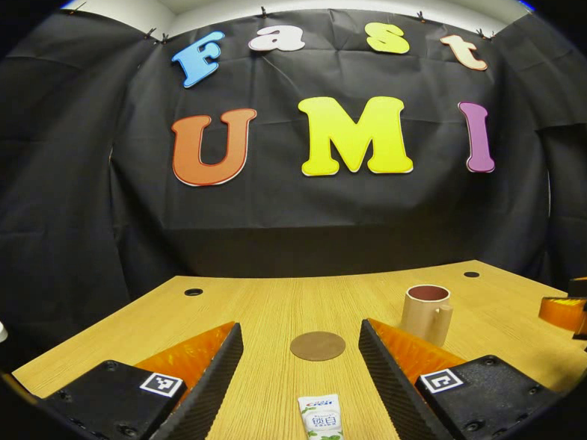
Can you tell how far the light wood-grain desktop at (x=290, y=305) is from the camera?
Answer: roughly 0.477 meters
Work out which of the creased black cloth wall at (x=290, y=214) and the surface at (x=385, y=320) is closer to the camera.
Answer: the surface at (x=385, y=320)
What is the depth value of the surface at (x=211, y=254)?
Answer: roughly 0.673 meters
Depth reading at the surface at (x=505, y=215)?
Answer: roughly 0.602 meters
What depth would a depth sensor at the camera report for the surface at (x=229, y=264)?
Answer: roughly 0.676 meters
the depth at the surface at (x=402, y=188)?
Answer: roughly 0.657 meters
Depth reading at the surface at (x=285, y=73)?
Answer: roughly 0.664 meters
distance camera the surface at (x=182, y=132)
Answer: roughly 0.666 meters
